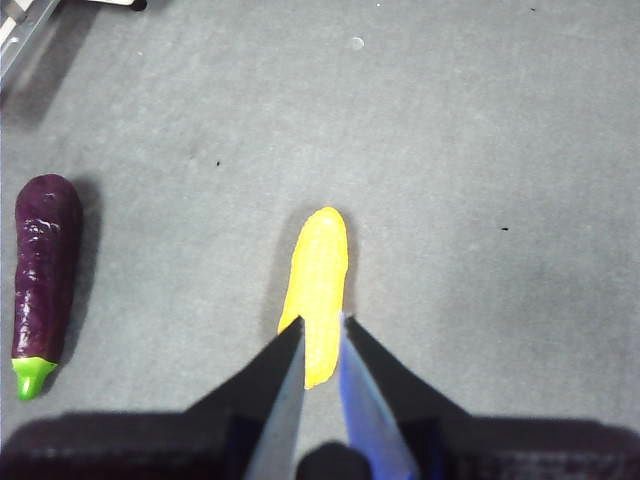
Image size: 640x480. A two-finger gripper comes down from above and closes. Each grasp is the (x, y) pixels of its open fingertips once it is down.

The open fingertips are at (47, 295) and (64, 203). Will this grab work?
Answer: No

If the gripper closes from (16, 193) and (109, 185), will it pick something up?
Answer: No

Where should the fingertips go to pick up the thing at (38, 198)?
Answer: [[3, 307], [108, 265]]

